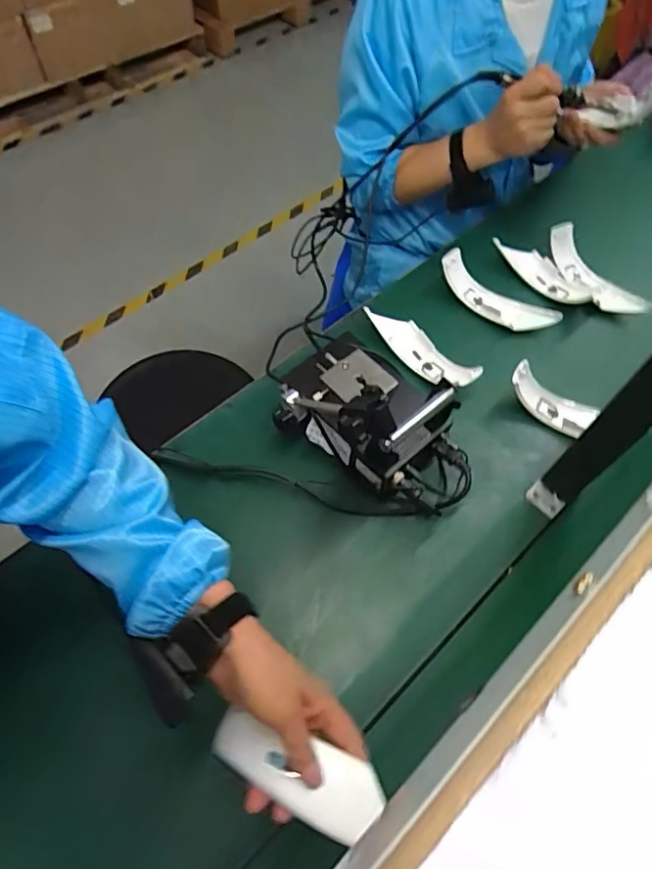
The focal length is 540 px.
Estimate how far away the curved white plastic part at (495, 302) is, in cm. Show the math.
Endpoints: (441, 258), (551, 326)
Actual size ≈ 18.6 cm
Size in the image = √((551 - 441)² + (326 - 258)²) = 129 px
Depth = focal length · actual size / size in the image = 540 · 18.6 / 129 = 77.9 cm
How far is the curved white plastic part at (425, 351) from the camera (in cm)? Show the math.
Endpoints: (364, 308), (474, 381)
Actual size ≈ 18.1 cm
Size in the image = √((474 - 364)² + (381 - 308)²) = 132 px
Depth = focal length · actual size / size in the image = 540 · 18.1 / 132 = 74.0 cm
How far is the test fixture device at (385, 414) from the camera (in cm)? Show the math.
Endpoints: (279, 382), (472, 475)
Actual size ≈ 23.6 cm
Size in the image = √((472 - 279)² + (475 - 382)²) = 214 px
Depth = focal length · actual size / size in the image = 540 · 23.6 / 214 = 59.6 cm
